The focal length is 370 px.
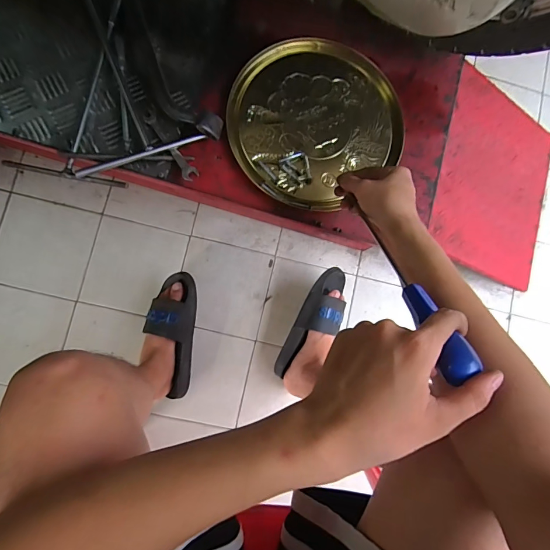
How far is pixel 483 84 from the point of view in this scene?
2.737 feet

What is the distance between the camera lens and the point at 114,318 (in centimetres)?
80.9

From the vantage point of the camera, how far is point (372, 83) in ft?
1.866

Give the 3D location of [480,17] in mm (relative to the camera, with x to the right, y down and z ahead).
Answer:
(176, -221, 315)

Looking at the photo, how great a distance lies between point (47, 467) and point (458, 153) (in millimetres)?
865

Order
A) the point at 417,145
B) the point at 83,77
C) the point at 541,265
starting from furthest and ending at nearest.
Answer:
the point at 541,265 > the point at 417,145 > the point at 83,77

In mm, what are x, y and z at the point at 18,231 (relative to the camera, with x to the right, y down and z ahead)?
(-565, -96, 811)

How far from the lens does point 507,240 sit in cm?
87.0

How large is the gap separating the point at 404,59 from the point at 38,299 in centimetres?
84.7

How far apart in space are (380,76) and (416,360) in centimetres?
49.9

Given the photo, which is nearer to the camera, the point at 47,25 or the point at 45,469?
the point at 45,469

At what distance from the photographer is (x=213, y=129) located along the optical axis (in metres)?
0.509

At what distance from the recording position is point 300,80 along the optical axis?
557 mm

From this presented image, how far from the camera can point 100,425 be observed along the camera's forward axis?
286 millimetres

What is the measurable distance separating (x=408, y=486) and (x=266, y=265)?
0.579m

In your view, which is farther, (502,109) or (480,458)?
(502,109)

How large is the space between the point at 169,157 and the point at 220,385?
20.16 inches

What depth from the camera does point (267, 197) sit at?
1.746ft

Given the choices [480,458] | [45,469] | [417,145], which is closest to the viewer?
[45,469]

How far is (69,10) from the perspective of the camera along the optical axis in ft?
1.768

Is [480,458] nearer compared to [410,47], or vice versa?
[480,458]

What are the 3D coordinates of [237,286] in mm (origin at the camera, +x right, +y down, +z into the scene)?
(-85, 28, 846)

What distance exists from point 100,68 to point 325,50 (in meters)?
0.335
